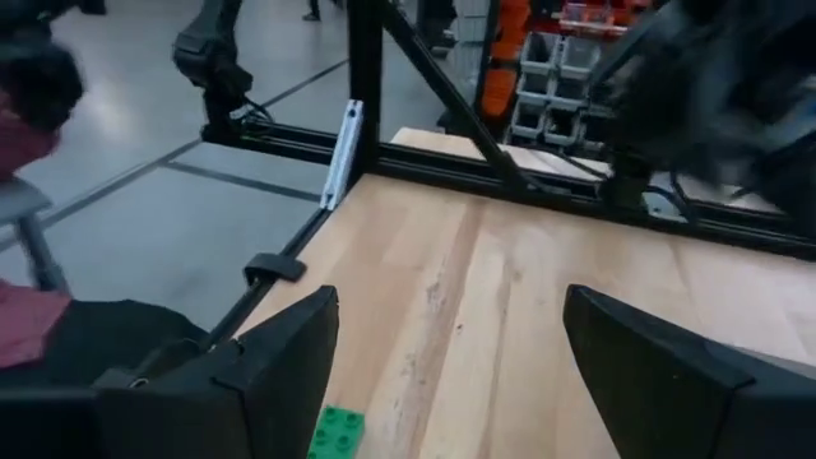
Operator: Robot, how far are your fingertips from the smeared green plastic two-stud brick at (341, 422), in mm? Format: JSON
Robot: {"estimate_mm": 220}
